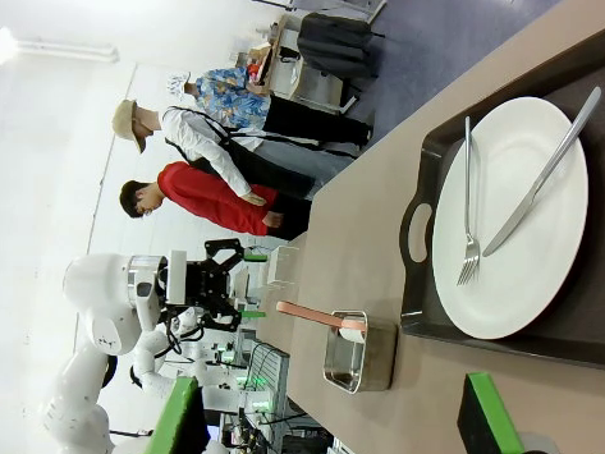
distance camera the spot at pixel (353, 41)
12.3 feet.

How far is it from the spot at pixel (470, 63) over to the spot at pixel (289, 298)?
5.2 feet.

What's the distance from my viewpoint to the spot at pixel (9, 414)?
12.1 feet.

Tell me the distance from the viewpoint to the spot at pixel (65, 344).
12.8 feet.

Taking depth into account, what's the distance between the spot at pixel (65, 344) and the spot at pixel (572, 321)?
14.5 feet.

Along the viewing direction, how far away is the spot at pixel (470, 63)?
7.6 feet.

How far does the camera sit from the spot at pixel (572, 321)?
1.1 feet.

